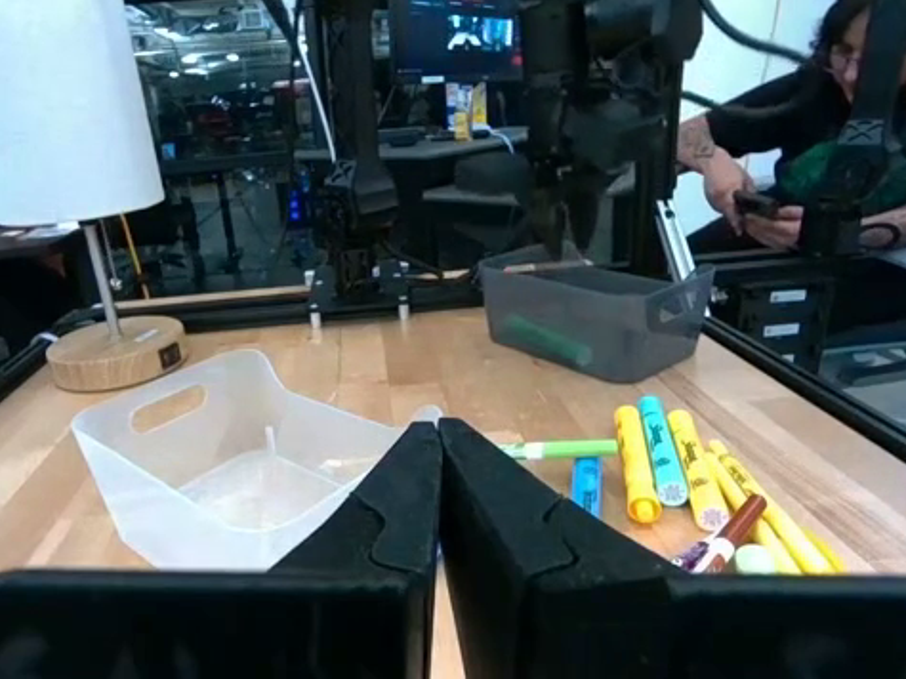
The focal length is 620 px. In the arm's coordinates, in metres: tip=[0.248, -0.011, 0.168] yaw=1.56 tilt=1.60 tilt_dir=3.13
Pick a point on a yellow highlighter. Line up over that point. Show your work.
Yellow highlighter: pixel (807, 557)
Spot straight below the gripper: below the image
Offset right in the image ≈ 0.198 m
Offset up in the image ≈ 0.167 m
Image right, in the arm's axes = (cos(yaw), sin(yaw)) = (cos(1.56), sin(1.56)) = (0.011, 1.000)
Image up, in the arm's axes = (-sin(yaw), cos(yaw)) = (-1.000, 0.011)
Move = offset right * image right + offset up * image up = 0.198 * (0.011, 1.000) + 0.167 * (-1.000, 0.011) = (-0.165, 0.200) m
Target = tip + move = (0.248, -0.011) + (-0.165, 0.200) = (0.083, 0.189) m
Distance to move = sqrt((-0.165)^2 + 0.200^2) = 0.259 m
Lined up to begin with (within 0.02 m)? 0.259 >= 0.02, so no
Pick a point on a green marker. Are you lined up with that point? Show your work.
Green marker: pixel (557, 449)
Spot straight below the gripper: below the image
Offset right in the image ≈ 0.096 m
Offset up in the image ≈ 0.272 m
Image right, in the arm's axes = (cos(yaw), sin(yaw)) = (cos(1.56), sin(1.56)) = (0.011, 1.000)
Image up, in the arm's axes = (-sin(yaw), cos(yaw)) = (-1.000, 0.011)
Move = offset right * image right + offset up * image up = 0.096 * (0.011, 1.000) + 0.272 * (-1.000, 0.011) = (-0.271, 0.099) m
Target = tip + move = (0.248, -0.011) + (-0.271, 0.099) = (-0.023, 0.088) m
Distance to move = sqrt((-0.271)^2 + 0.099^2) = 0.289 m
Lined up (within 0.02 m)? 0.289 >= 0.02, so no
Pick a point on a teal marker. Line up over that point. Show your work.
Teal marker: pixel (668, 468)
Spot straight below the gripper: below the image
Offset right in the image ≈ 0.160 m
Offset up in the image ≈ 0.249 m
Image right, in the arm's axes = (cos(yaw), sin(yaw)) = (cos(1.56), sin(1.56)) = (0.011, 1.000)
Image up, in the arm's axes = (-sin(yaw), cos(yaw)) = (-1.000, 0.011)
Move = offset right * image right + offset up * image up = 0.160 * (0.011, 1.000) + 0.249 * (-1.000, 0.011) = (-0.247, 0.163) m
Target = tip + move = (0.248, -0.011) + (-0.247, 0.163) = (0.001, 0.152) m
Distance to move = sqrt((-0.247)^2 + 0.163^2) = 0.296 m
Lined up to begin with (within 0.02 m)? 0.296 >= 0.02, so no
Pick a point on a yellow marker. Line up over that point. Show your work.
Yellow marker: pixel (630, 430)
Spot straight below the gripper: below the image
Offset right in the image ≈ 0.154 m
Offset up in the image ≈ 0.298 m
Image right, in the arm's axes = (cos(yaw), sin(yaw)) = (cos(1.56), sin(1.56)) = (0.011, 1.000)
Image up, in the arm's axes = (-sin(yaw), cos(yaw)) = (-1.000, 0.011)
Move = offset right * image right + offset up * image up = 0.154 * (0.011, 1.000) + 0.298 * (-1.000, 0.011) = (-0.296, 0.157) m
Target = tip + move = (0.248, -0.011) + (-0.296, 0.157) = (-0.048, 0.146) m
Distance to move = sqrt((-0.296)^2 + 0.157^2) = 0.335 m
Lined up to begin with (within 0.02 m)? 0.335 >= 0.02, so no
